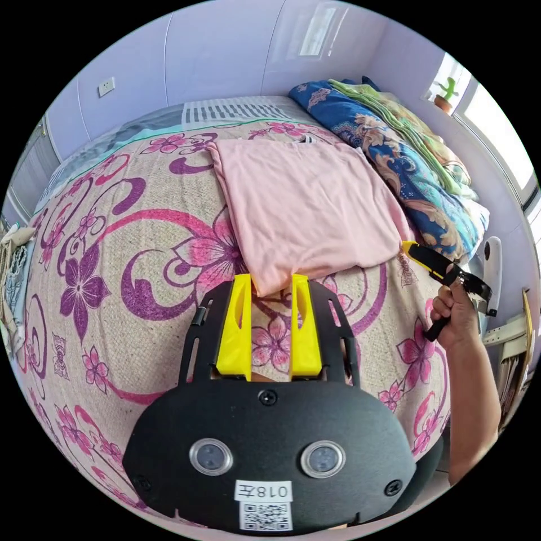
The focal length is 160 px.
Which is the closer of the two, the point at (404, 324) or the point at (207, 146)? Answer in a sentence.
The point at (404, 324) is in front.
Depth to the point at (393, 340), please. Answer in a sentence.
The depth is 8.2 in.
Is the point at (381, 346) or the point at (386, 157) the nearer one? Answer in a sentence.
The point at (381, 346) is in front.
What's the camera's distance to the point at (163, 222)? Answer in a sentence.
The camera is 8.6 in from the point at (163, 222).
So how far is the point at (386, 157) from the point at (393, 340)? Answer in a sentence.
I get 21.2 in.
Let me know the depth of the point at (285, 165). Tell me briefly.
Estimated at 12.7 in.
